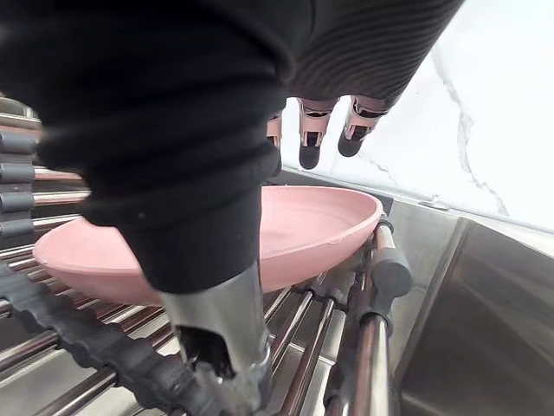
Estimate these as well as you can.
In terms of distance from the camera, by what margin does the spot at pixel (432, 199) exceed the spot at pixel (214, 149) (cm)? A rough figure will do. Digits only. 35
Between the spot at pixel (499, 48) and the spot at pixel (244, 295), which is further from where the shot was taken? spot at pixel (499, 48)
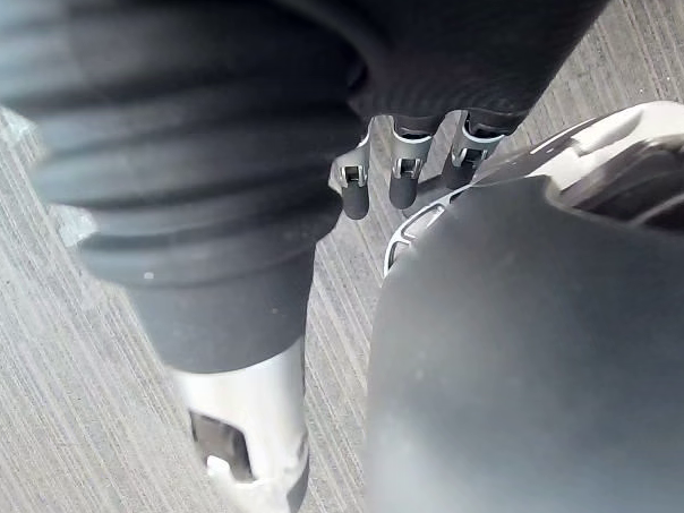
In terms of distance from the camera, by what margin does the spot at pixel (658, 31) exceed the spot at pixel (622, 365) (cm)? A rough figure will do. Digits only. 49
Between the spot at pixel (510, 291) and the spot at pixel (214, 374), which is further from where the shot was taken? spot at pixel (510, 291)
